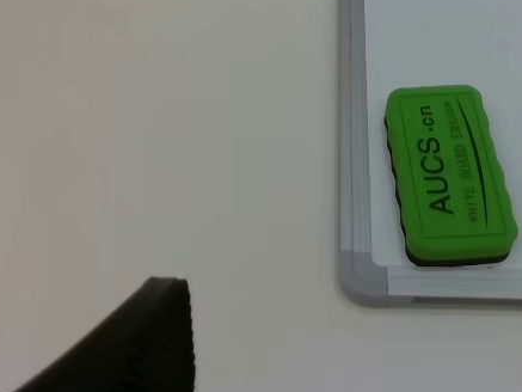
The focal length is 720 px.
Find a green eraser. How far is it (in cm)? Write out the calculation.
Position in the image: (456, 216)
Edge pixels: (397, 184), (499, 166)
Apparent span = sqrt((499 - 397)^2 + (184 - 166)^2) = 104 px
True span: about 5.6 cm
Depth = focal length * true span / apparent span = 720 * 5.6 / 104 = 38.8 cm
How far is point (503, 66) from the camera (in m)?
0.46
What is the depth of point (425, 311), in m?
0.36
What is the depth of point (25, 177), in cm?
39.2
